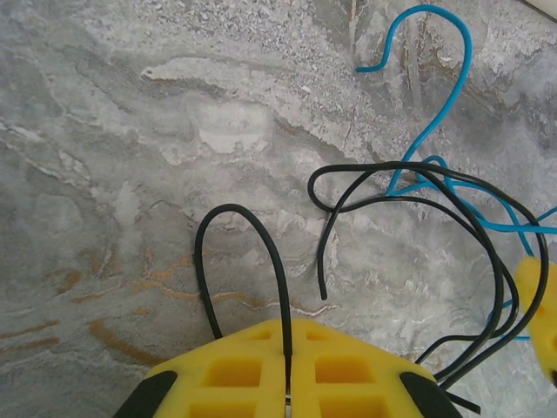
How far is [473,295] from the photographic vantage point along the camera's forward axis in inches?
6.48

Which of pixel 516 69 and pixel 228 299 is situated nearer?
pixel 228 299

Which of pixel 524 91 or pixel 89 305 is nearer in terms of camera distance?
pixel 89 305

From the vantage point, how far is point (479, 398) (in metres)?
0.162

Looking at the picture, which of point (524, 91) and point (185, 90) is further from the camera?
point (524, 91)

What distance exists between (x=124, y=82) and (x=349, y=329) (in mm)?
101

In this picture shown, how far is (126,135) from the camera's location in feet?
0.265

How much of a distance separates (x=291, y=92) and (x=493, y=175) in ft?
0.447

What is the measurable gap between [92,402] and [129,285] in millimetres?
26

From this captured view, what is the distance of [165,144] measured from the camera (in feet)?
0.282

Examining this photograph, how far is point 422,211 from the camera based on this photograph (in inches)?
5.73

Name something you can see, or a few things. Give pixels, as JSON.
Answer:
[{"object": "black cable", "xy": [241, 209]}, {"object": "blue cable", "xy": [457, 89]}]

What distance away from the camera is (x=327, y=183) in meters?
0.116

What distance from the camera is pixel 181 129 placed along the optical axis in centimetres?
8.8

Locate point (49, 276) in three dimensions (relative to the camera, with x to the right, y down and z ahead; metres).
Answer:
(-0.049, 0.014, 0.070)

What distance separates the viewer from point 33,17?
0.236 feet

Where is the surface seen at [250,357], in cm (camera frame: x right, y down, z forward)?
(-0.7, 3.1, 7.1)
